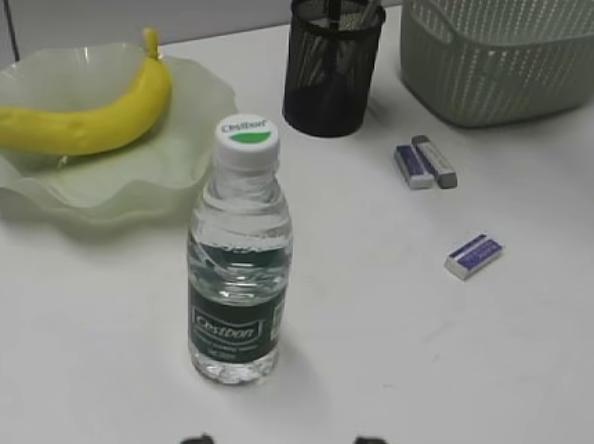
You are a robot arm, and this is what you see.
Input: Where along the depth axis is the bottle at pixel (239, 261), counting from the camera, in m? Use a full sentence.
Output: The camera is separated from the bottle at pixel (239, 261) by 0.354 metres.
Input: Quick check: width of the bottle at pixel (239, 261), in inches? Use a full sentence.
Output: Measured across, the bottle at pixel (239, 261) comes to 2.2 inches.
